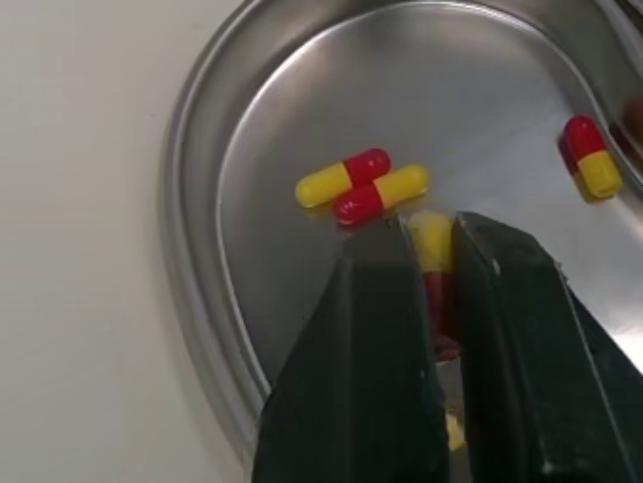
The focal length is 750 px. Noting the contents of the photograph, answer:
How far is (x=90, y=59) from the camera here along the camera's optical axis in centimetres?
20.2

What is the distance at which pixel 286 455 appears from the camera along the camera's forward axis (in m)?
0.064

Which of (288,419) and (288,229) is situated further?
(288,229)

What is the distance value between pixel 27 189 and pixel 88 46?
1.72 inches

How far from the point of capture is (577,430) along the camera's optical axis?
0.063 metres

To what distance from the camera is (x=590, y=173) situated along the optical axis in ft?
0.530

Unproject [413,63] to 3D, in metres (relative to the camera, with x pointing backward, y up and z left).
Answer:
(-0.179, 0.043, -0.023)

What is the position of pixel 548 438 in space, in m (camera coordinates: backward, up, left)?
(-0.062, -0.016, -0.019)

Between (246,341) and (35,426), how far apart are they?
1.99 inches

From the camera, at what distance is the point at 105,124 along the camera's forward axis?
0.193 meters

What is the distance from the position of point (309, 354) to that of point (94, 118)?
14.2cm

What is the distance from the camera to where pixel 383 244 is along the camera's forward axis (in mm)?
88

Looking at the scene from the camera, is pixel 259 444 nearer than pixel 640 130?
Yes

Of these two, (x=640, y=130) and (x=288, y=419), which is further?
(x=640, y=130)

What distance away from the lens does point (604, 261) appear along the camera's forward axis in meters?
0.158

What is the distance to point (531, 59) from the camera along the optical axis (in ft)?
0.571

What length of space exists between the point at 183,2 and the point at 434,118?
8.1cm

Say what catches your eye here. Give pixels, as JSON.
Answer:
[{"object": "pinched capsule", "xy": [432, 250]}]
